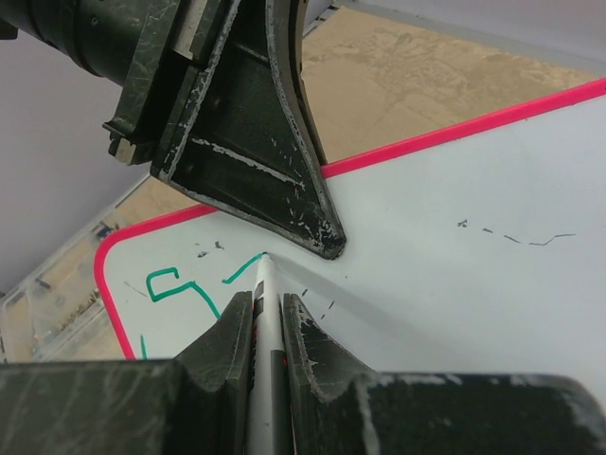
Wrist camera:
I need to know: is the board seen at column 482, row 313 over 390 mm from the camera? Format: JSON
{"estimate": false}
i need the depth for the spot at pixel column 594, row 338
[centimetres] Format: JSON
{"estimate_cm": 16.8}
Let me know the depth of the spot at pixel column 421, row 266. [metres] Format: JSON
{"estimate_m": 0.177}
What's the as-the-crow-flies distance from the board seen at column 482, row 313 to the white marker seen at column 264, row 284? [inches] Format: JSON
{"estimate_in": 3.7}
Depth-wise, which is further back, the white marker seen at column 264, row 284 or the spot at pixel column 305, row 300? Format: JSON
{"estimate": "spot at pixel column 305, row 300"}
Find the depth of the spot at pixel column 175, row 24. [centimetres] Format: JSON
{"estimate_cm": 14.0}
